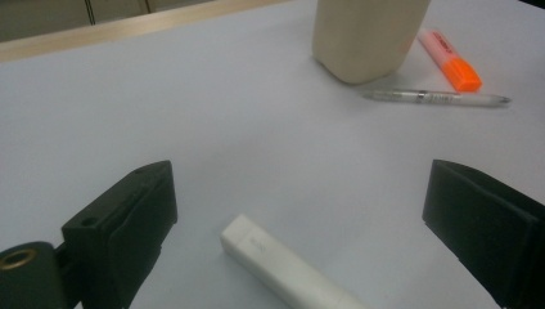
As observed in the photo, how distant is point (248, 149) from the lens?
0.737ft

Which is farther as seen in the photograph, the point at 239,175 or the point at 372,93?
the point at 372,93

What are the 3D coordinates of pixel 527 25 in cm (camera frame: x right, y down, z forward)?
(37.0, -18.8, 40.4)

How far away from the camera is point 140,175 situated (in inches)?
3.21

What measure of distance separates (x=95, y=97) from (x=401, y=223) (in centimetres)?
27.9

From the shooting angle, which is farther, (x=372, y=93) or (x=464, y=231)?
(x=372, y=93)

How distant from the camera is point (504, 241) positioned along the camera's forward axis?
6.5 cm

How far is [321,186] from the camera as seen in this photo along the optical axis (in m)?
0.206

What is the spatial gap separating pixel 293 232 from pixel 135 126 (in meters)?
0.158

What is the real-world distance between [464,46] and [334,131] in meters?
0.251

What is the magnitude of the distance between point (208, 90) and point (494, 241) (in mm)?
248

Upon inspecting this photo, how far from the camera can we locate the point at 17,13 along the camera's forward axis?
1.084 m

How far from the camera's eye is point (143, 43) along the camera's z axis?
1.051ft

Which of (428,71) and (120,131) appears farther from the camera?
(428,71)

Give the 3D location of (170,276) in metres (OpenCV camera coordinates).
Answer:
(-0.059, 0.070, 0.160)

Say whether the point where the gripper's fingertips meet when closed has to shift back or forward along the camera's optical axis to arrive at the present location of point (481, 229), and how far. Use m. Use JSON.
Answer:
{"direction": "back", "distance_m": 0.042}

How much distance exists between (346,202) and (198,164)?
11.3 cm

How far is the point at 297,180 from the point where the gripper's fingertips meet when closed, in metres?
0.096

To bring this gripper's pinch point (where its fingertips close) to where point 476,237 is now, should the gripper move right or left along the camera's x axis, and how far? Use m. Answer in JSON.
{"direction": "right", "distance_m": 0.044}

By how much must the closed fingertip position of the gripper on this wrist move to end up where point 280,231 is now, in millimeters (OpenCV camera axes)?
(-4, 42, 68)

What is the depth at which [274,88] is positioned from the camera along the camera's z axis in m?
0.278

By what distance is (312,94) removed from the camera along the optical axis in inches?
10.82

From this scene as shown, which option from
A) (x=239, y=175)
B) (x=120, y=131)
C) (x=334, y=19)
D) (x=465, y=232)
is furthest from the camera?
(x=334, y=19)

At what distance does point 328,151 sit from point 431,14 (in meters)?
0.337

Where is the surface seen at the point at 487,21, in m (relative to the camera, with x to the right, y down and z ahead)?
(0.316, -0.196, 0.407)

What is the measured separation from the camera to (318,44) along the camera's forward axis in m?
0.291

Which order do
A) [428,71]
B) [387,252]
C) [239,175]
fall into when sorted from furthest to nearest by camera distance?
[428,71]
[239,175]
[387,252]
